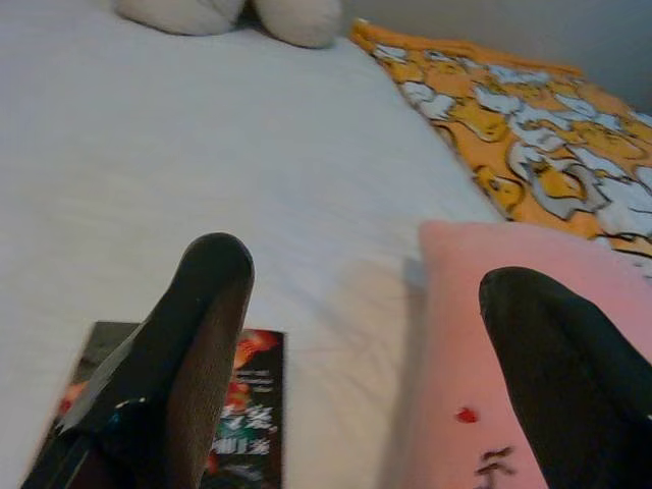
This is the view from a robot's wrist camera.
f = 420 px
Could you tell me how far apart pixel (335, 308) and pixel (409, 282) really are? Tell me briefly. Roughly 9.3 centimetres in a straight line.
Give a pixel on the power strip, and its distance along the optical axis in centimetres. This image doesn't seem to have a power strip in it.
